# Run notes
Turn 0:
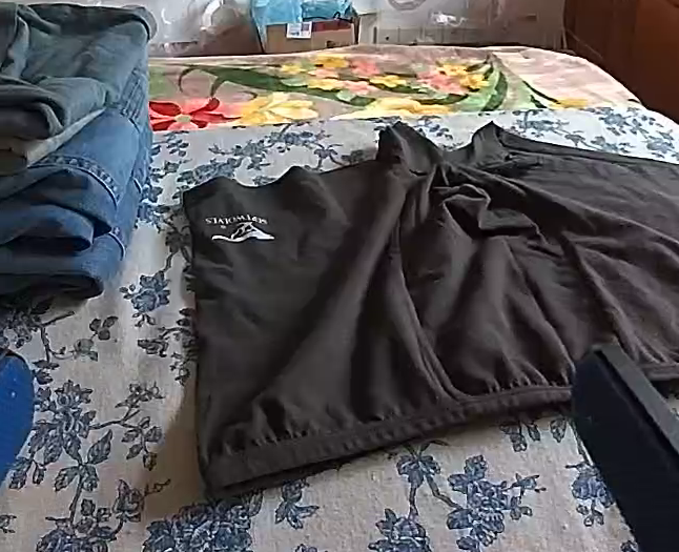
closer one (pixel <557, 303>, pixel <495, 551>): pixel <495, 551>
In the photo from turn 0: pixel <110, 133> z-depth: 37.4 centimeters
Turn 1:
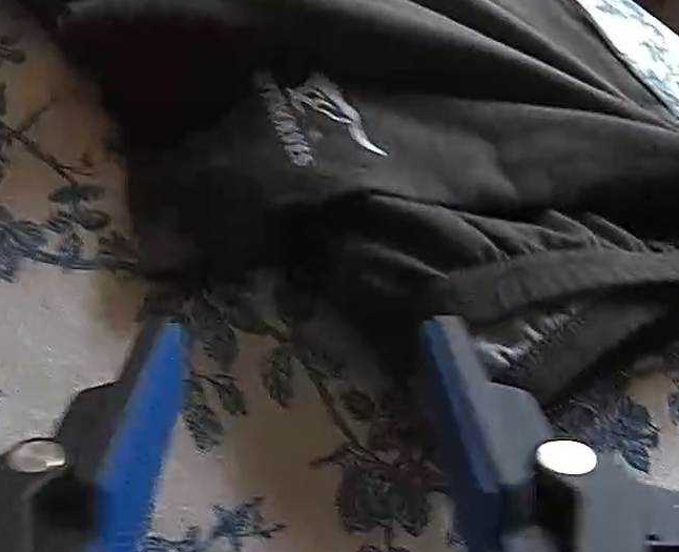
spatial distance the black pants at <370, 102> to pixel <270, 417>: 9.7 centimeters
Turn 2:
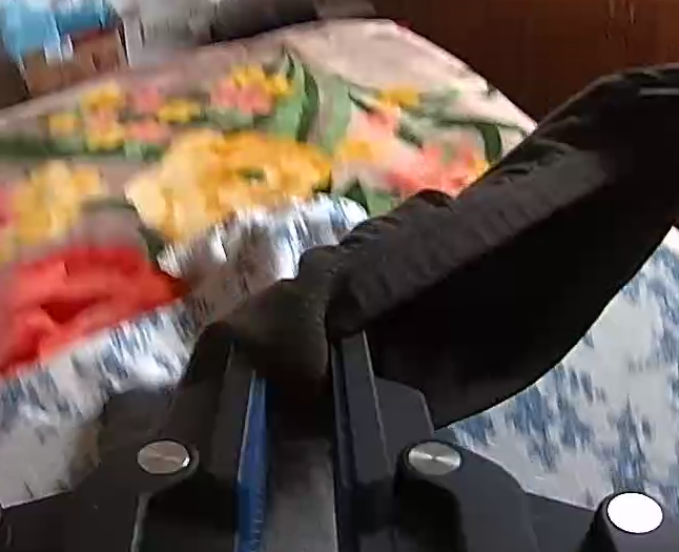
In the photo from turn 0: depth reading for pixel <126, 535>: 24.1 centimeters
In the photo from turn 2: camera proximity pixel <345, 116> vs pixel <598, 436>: pixel <598, 436>
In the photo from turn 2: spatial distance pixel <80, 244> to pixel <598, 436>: 69.5 centimeters
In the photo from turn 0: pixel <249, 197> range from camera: 44.8 centimeters
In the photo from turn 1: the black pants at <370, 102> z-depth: 18.8 centimeters
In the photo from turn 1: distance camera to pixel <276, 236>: 16.4 centimeters
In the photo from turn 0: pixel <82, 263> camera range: 33.8 centimeters
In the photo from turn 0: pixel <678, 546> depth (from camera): 7.3 centimeters
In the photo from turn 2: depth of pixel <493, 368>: 15.4 centimeters
